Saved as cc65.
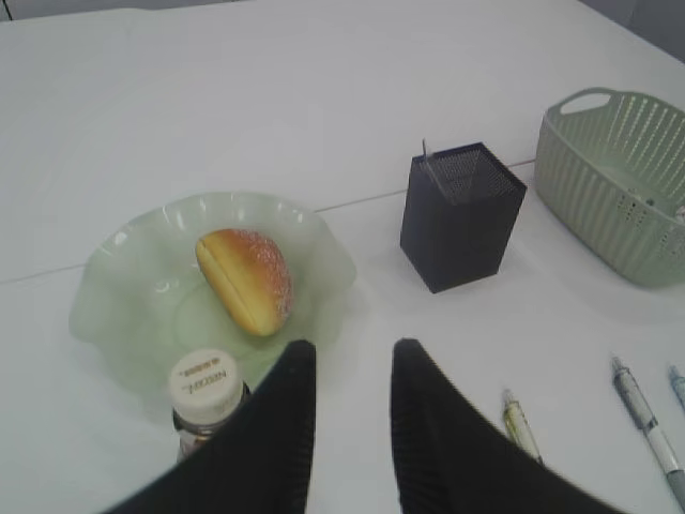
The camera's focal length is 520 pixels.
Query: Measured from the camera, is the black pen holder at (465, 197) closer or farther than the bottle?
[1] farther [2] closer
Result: 1
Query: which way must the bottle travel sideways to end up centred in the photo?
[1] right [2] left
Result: 1
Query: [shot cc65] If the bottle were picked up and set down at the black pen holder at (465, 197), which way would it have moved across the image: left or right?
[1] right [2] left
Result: 1
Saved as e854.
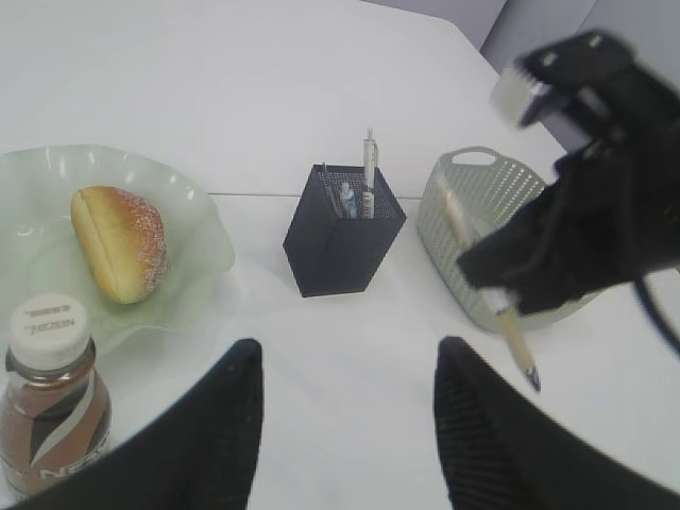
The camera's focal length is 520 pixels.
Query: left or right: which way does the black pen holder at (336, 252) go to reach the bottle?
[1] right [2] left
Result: 2
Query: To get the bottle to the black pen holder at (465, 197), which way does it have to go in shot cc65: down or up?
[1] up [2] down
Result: 1
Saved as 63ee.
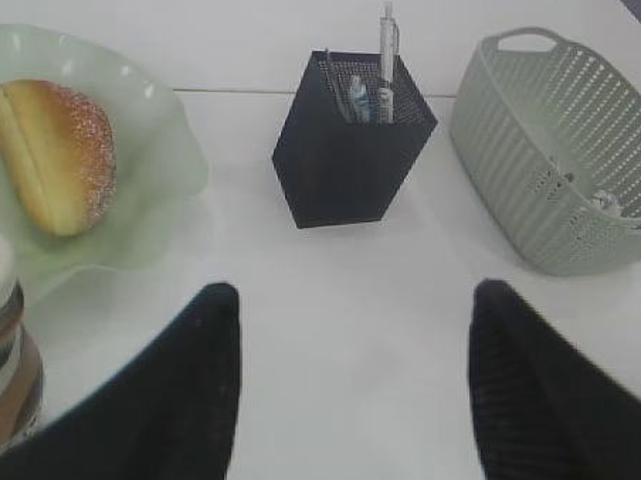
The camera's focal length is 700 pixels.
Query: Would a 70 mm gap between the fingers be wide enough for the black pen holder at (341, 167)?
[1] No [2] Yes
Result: 1
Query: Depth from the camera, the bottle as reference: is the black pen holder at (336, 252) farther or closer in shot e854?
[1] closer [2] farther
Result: 2
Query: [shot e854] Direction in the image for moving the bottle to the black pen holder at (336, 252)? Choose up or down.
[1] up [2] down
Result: 1
